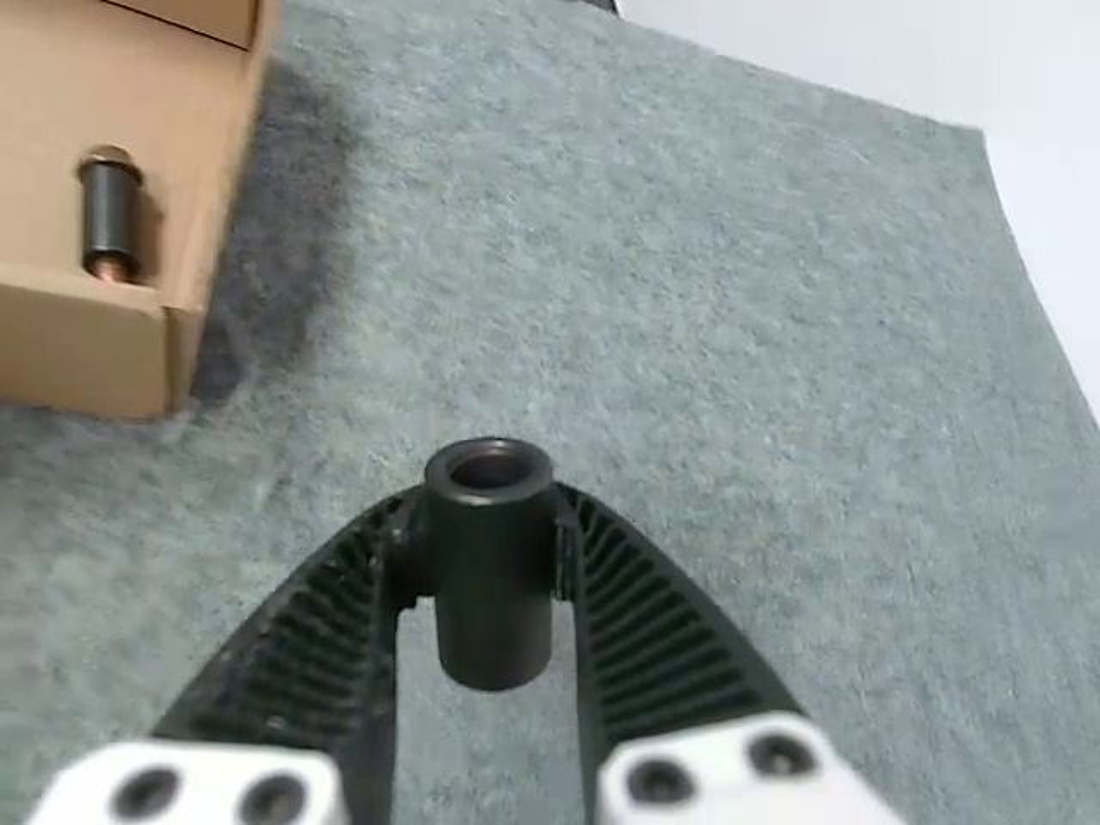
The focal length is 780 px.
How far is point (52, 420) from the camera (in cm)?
23.5
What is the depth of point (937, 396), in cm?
38.6
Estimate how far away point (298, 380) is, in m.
0.27
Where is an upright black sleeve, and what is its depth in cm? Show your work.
Pixel: (490, 569)
Endpoints: (473, 688), (483, 439)
Size in pixels = √((483 − 473)² + (688 − 439)²) = 249 px
Actual size ≈ 4.2 cm
Depth = focal length × actual size / size in pixels = 780 × 4.2 / 249 = 13.2 cm
